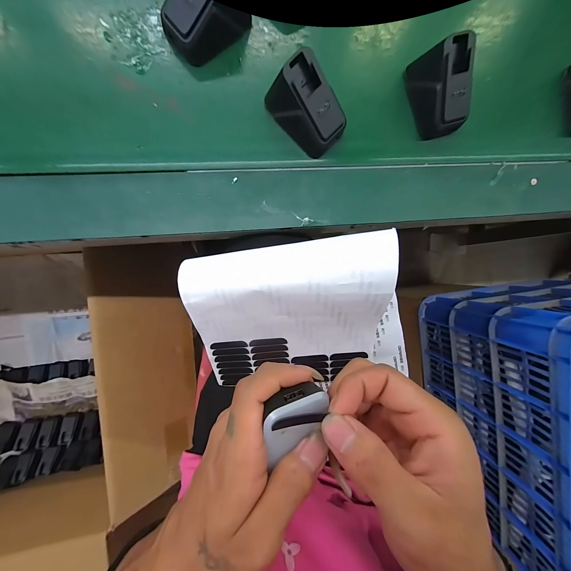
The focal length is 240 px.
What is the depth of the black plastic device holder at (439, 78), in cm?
21.7
